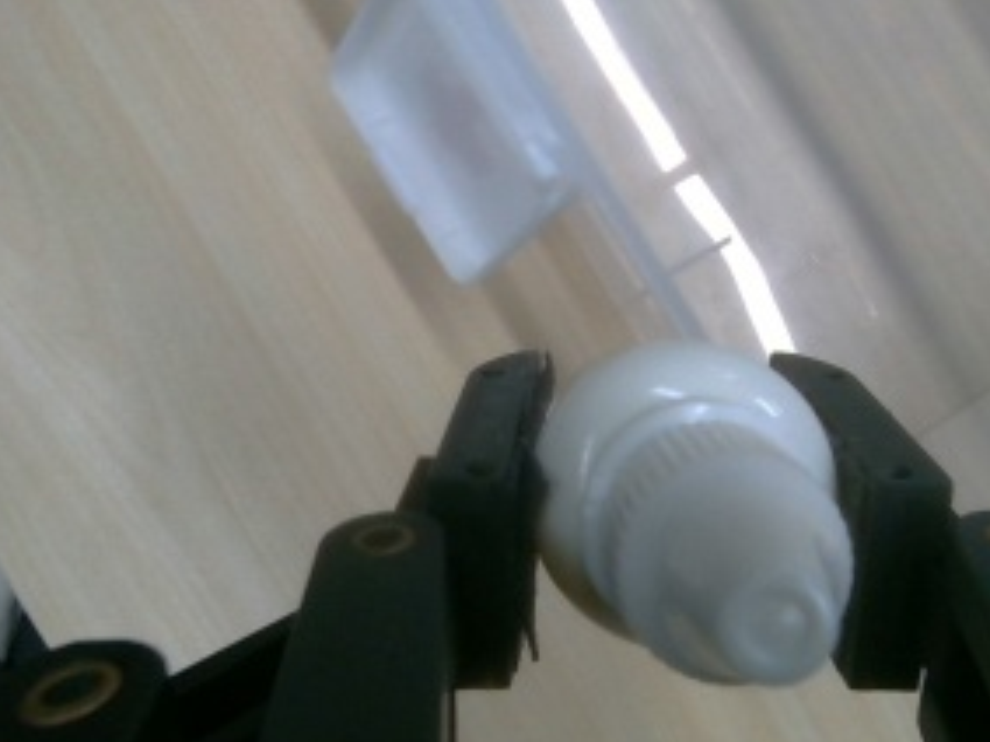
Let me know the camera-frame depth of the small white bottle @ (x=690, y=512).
67 millimeters
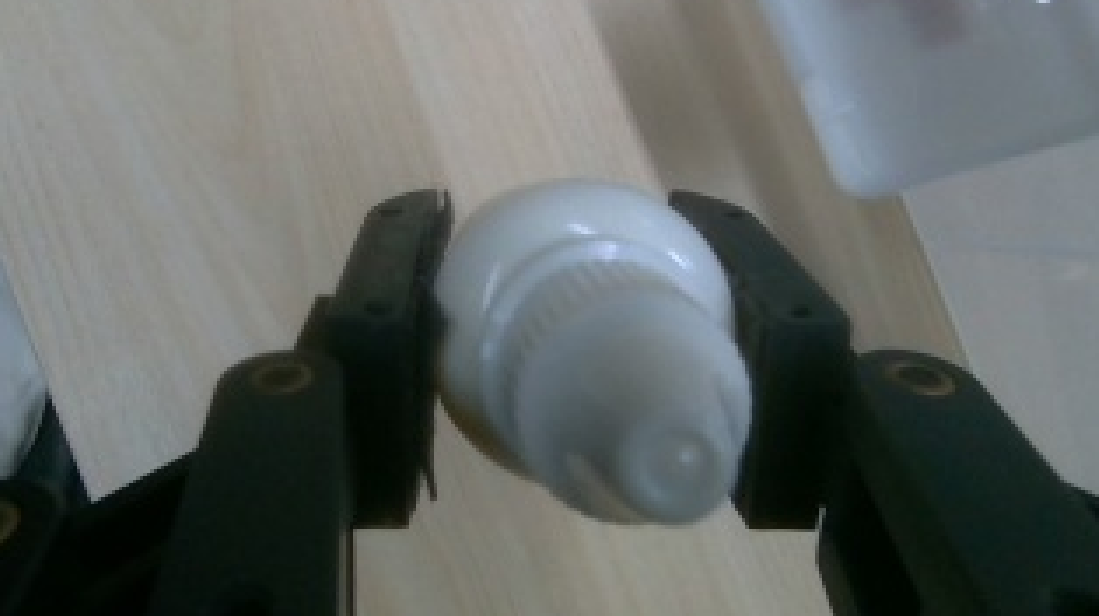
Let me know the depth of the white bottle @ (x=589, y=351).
66 millimeters
